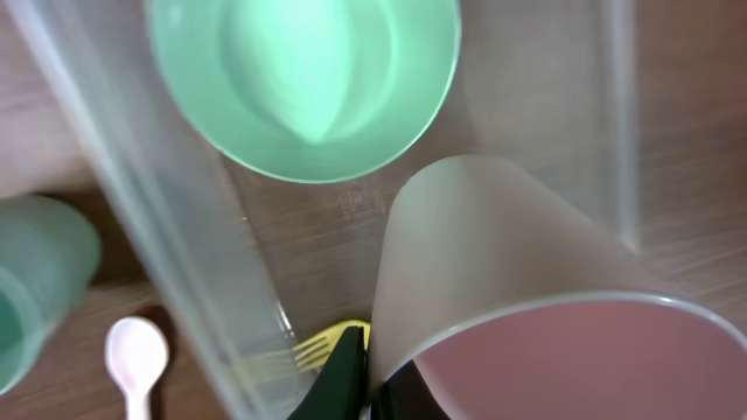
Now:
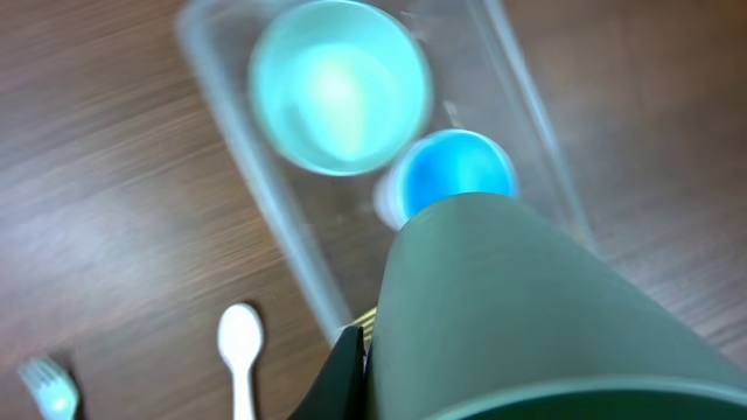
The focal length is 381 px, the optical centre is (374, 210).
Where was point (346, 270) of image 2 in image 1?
[291, 278]
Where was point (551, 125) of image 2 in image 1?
[604, 114]
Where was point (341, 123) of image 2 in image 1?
[305, 71]
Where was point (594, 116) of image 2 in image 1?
[662, 109]
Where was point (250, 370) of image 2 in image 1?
[149, 392]
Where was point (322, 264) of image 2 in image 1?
[259, 269]
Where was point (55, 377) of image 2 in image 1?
out of view
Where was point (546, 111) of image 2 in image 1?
[604, 93]
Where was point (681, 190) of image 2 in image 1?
[726, 218]
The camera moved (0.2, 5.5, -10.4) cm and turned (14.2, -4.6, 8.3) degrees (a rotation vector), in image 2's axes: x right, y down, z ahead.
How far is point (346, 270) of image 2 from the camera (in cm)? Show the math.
Match in image 1: (291, 278)
Lens distortion: small
Without the rotation = (291, 278) rotated by (-14.2, 4.6, -8.3) degrees = (336, 390)
Disparity in y = 390 − 270 = 120 px
Pixels from centre = 390 − 210 = 180 px
Depth = (focal length × move down − pixels from centre × move ahead) ÷ disparity = (381 × 5.5 − 180 × (-10.4)) ÷ 120 = (2095.5 − (-1872)) ÷ 120 = 3967.5 ÷ 120 = 33.1 cm
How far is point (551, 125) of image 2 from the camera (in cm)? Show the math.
Match in image 1: (604, 114)
Lens distortion: small
Without the rotation = (604, 114) rotated by (-14.2, 4.6, -8.3) degrees = (627, 173)
Disparity in x = 627 − 551 = 76 px
Pixels from centre = 627 − 374 = 253 px
Depth = (focal length × move right − pixels from centre × move ahead) ÷ disparity = (381 × 0.2 − 253 × (-10.4)) ÷ 76 = (76.2 − (-2631.2)) ÷ 76 = 2707.4 ÷ 76 = 35.6 cm
